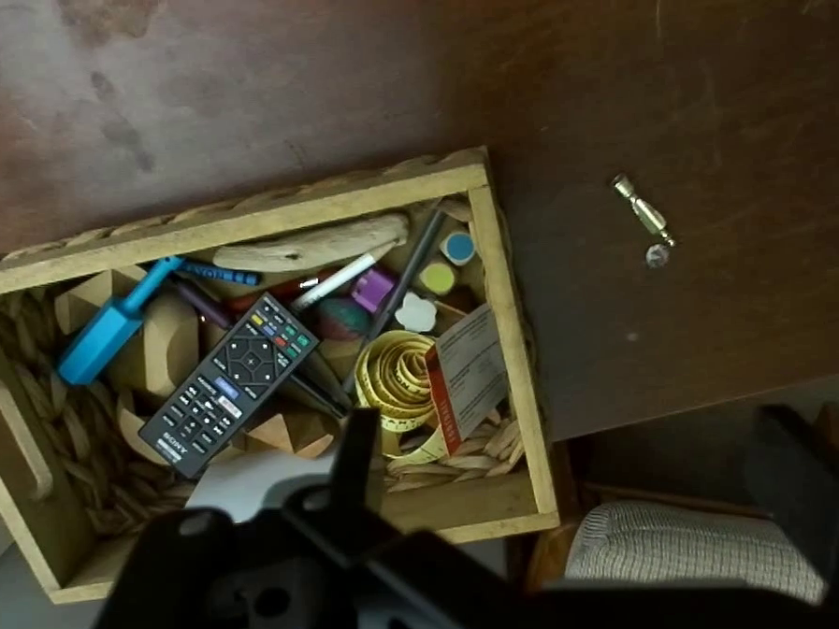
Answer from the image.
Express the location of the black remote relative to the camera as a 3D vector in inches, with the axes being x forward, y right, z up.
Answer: (17.3, -4.4, -0.1)
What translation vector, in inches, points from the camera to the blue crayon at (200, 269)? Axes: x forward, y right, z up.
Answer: (17.7, -6.2, 1.8)
